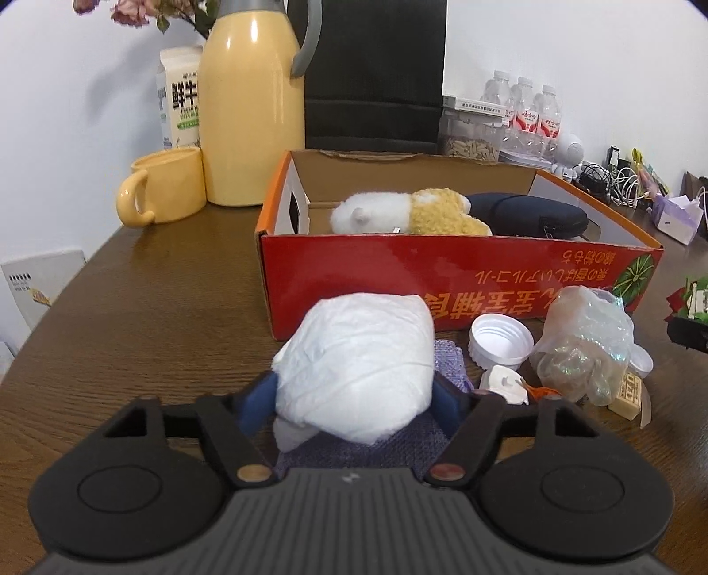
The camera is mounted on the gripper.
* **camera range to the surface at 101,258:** 280 mm.
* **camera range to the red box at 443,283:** 179 mm.
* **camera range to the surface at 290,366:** 133 mm.
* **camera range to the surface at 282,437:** 126 mm.
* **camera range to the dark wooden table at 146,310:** 215 mm.
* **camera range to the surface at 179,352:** 184 mm.
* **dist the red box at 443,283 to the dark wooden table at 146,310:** 209 mm.
